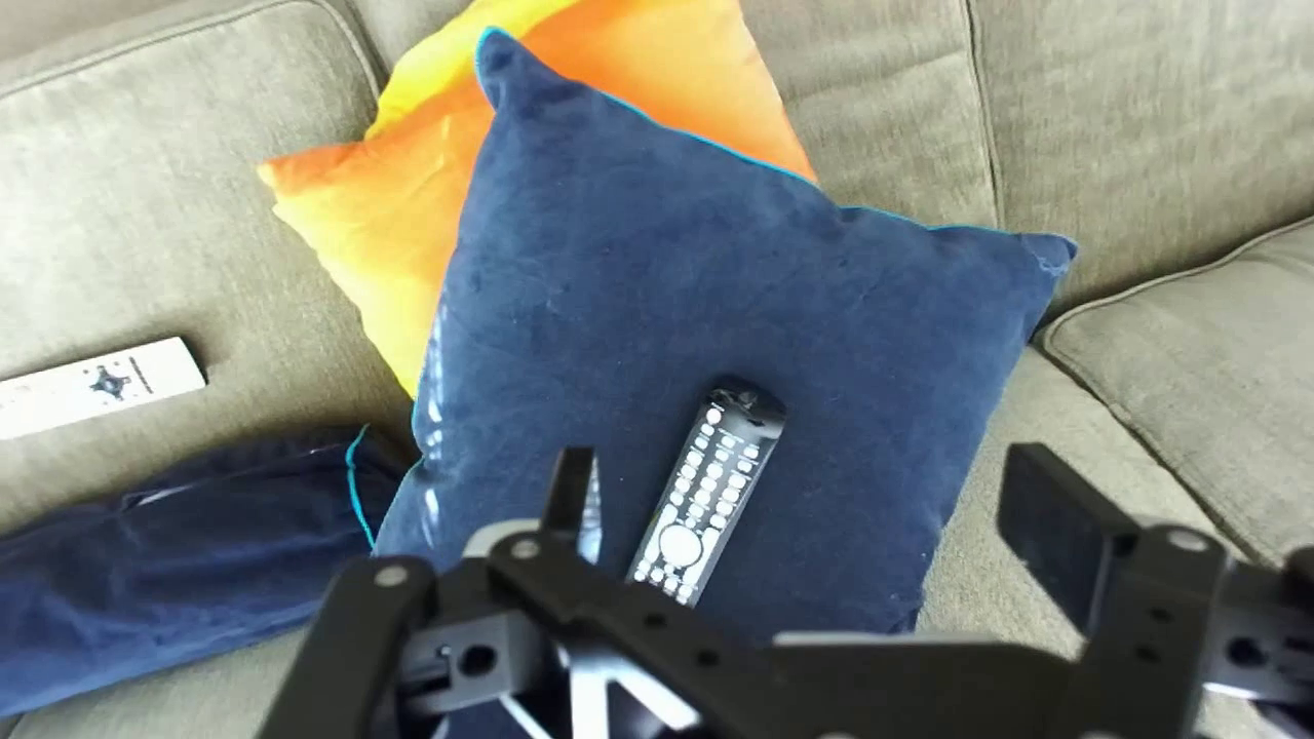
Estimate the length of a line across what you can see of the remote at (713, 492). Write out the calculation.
True size ~ 4.6 cm
Opposite edges: (671, 473), (743, 506)
Apparent size = sqrt((743 - 671)**2 + (506 - 473)**2) = 79 px
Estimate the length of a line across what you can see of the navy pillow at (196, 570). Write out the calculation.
True size ~ 17.6 cm
Opposite edges: (167, 471), (220, 652)
Apparent size = sqrt((220 - 167)**2 + (652 - 471)**2) = 189 px
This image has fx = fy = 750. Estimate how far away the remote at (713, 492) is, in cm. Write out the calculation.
Distance from the camera = focal length * true size / apparent size = 750 * 4.6 / 79 = 43.7 cm
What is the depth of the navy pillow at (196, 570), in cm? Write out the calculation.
Distance from the camera = focal length * true size / apparent size = 750 * 17.6 / 189 = 69.8 cm
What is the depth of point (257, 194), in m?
0.677
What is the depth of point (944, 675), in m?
0.090
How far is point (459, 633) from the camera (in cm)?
11.1
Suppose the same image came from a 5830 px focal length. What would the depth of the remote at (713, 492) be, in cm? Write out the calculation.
Distance from the camera = focal length * true size / apparent size = 5830 * 4.6 / 79 = 339.5 cm
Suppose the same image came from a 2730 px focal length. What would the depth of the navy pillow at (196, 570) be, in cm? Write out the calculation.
Distance from the camera = focal length * true size / apparent size = 2730 * 17.6 / 189 = 254.2 cm
